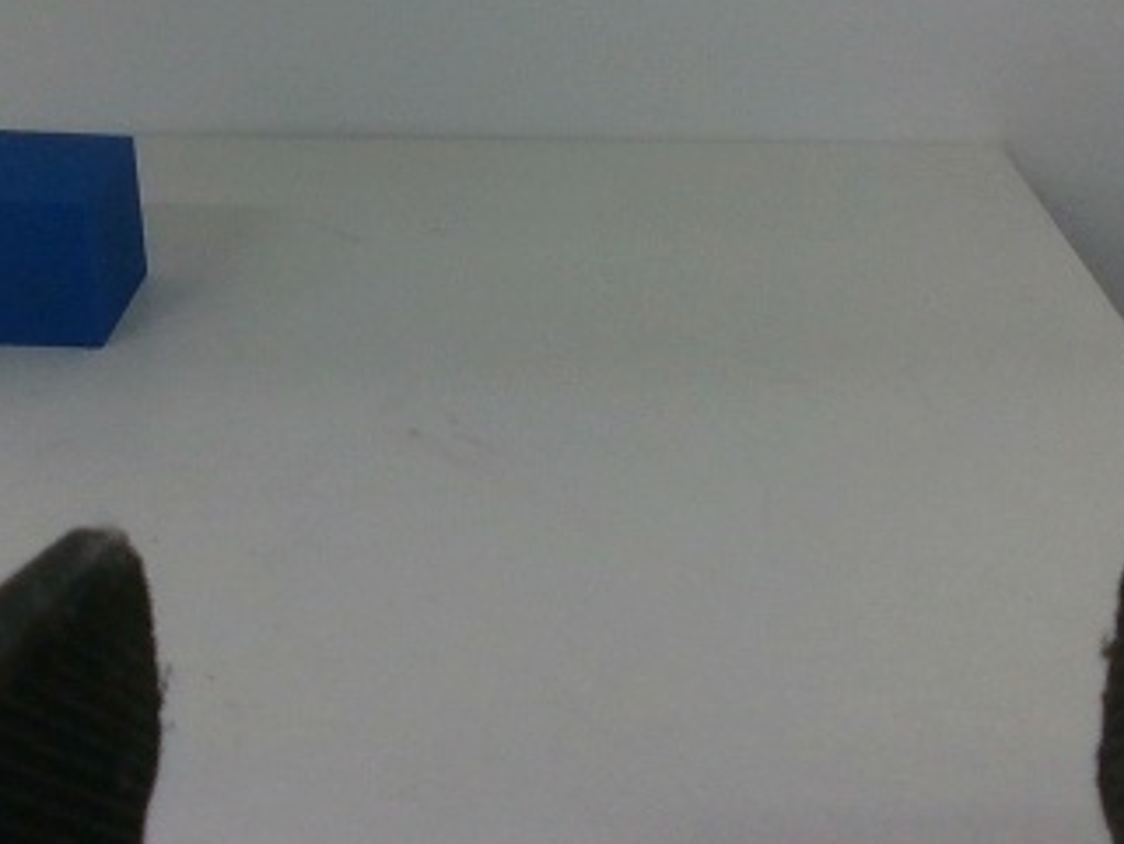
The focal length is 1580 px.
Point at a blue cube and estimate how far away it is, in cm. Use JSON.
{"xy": [33, 211], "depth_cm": 47.6}
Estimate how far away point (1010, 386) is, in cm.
48.8
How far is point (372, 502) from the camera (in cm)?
42.7
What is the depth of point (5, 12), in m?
0.64
